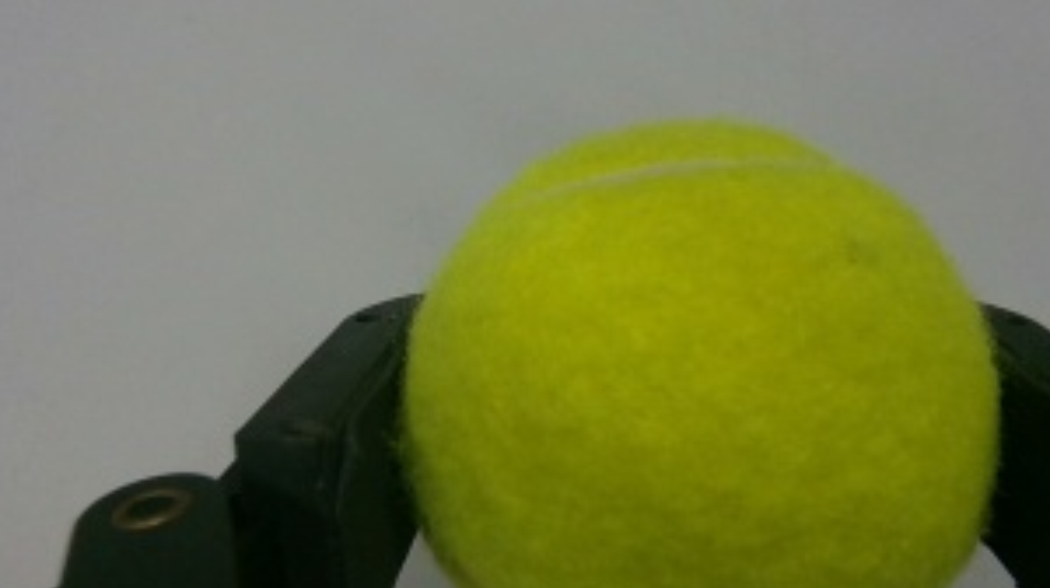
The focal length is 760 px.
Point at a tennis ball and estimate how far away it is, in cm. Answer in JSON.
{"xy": [698, 442], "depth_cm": 6.4}
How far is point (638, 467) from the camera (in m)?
0.064
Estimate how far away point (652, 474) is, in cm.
6.4
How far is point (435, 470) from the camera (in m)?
0.075
